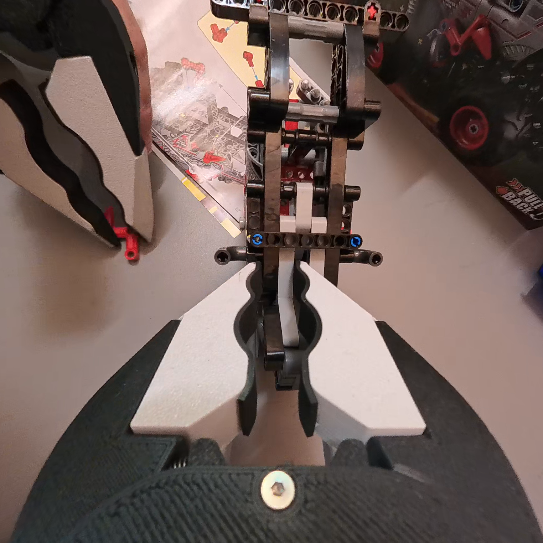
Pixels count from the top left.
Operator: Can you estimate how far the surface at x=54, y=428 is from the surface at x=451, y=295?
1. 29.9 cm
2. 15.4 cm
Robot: 1
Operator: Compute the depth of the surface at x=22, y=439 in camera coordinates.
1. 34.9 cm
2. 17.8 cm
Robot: 2
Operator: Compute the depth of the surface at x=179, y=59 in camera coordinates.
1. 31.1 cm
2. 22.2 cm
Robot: 2
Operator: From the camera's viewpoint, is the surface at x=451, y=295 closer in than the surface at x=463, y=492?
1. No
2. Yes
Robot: 1
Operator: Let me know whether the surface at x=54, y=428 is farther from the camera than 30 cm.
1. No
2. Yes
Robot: 1
